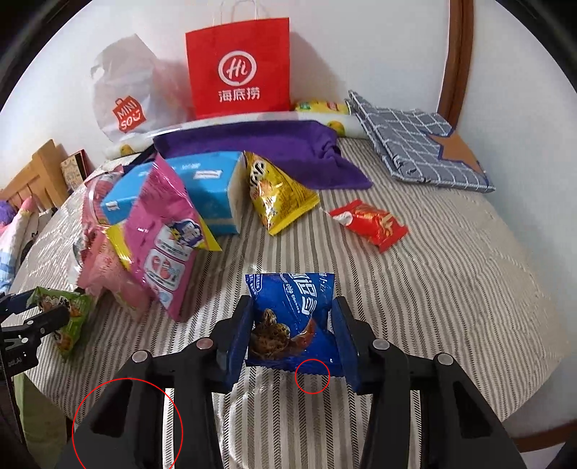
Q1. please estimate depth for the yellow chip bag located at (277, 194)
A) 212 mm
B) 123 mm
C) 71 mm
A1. A) 212 mm

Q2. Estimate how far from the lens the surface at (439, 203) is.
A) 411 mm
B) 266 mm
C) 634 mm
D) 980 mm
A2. B) 266 mm

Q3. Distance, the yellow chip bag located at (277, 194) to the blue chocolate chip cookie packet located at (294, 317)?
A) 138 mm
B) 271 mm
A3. A) 138 mm

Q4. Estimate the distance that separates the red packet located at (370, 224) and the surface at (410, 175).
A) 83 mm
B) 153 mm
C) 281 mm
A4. B) 153 mm

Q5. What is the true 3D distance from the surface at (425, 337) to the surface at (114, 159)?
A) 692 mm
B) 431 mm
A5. A) 692 mm

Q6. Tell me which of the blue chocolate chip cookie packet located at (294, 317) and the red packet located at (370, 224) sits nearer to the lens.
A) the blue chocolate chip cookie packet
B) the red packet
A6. A) the blue chocolate chip cookie packet

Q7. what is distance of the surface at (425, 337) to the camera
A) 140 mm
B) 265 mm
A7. A) 140 mm

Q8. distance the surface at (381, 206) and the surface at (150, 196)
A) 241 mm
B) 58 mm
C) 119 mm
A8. A) 241 mm

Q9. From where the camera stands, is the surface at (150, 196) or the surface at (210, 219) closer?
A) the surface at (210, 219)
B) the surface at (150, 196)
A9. B) the surface at (150, 196)

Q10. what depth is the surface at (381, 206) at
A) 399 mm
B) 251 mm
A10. B) 251 mm

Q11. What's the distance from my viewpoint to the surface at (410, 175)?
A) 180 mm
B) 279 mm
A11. B) 279 mm

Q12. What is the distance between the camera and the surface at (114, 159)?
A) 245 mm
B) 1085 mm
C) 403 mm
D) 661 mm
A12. C) 403 mm

